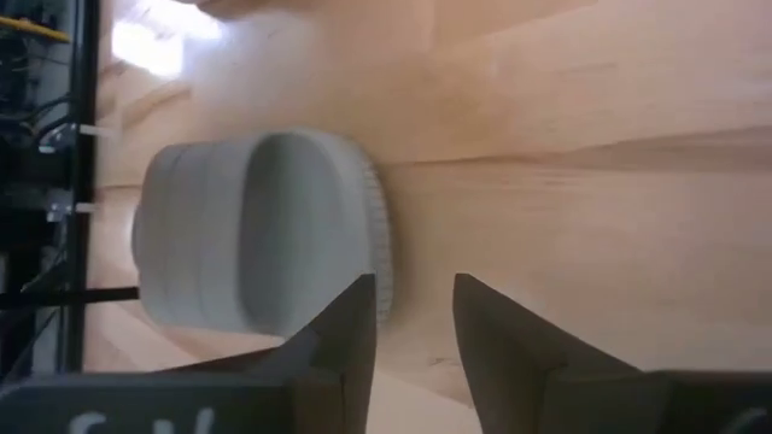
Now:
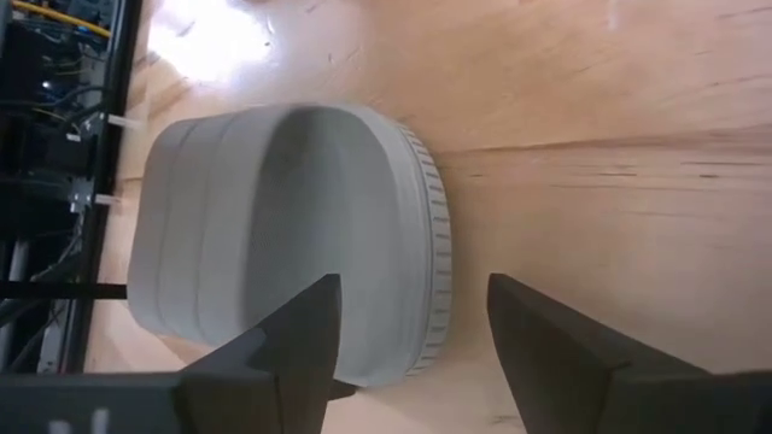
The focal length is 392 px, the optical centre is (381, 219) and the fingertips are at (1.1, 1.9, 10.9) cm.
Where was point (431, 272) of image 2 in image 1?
[375, 261]
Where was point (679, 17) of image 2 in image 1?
[535, 70]
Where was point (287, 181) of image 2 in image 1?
[263, 197]
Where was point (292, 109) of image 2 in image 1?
[264, 137]
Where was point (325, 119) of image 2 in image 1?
[291, 146]
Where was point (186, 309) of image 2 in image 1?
[193, 305]
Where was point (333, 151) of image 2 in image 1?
[299, 172]
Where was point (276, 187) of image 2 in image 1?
[255, 202]
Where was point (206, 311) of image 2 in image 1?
[210, 306]
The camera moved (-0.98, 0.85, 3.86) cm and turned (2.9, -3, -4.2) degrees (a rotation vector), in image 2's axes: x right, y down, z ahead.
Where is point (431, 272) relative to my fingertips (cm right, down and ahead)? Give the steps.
In image 1: (375, 261)
Lens distortion: small
Corrected for the turn = (375, 261) rotated by (-2.9, 3, 4.2) degrees = (392, 281)
Shift in x = 392 - 431 = -39 px
Pixels from centre = 392 - 381 = 11 px
Depth = (focal length × move right - pixels from centre × move ahead) / shift = (392 × (-0.98) - 11 × 3.86) / (-39) = (-384.16 - 42.46) / (-39) = -426.62 / (-39) = 10.9 cm
Right of the camera = (x - centre x) × depth / focal length = (431 - 381) × 10.9 / 392 = 1.4 cm
Down from the camera = (y - centre y) × depth / focal length = (272 - 219) × 10.9 / 392 = 1.5 cm
Offset = (right, down, depth) - fingertips = (1.4, 1.5, 10.9) - (1.1, 1.9, 10.9) = (0.3, -0.4, 0.0) cm
Between the fingers? yes
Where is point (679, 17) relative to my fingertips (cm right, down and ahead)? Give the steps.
In image 1: (535, 70)
Lens distortion: small
Corrected for the turn = (535, 70) rotated by (-2.9, 3, 4.2) degrees = (566, 102)
Shift in x = 566 - 679 = -113 px
Pixels from centre = 566 - 381 = 185 px
Depth = (focal length × move right - pixels from centre × move ahead) / shift = (392 × (-0.98) - 185 × 3.86) / (-113) = (-384.16 - 714.1) / (-113) = -1098.26 / (-113) = 9.7 cm
Right of the camera = (x - centre x) × depth / focal length = (679 - 381) × 9.7 / 392 = 7.4 cm
Down from the camera = (y - centre y) × depth / focal length = (17 - 219) × 9.7 / 392 = -5.0 cm
Offset = (right, down, depth) - fingertips = (7.4, -5.0, 9.7) - (1.1, 1.9, 10.9) = (6.3, -6.9, -1.2) cm
Between the fingers? no
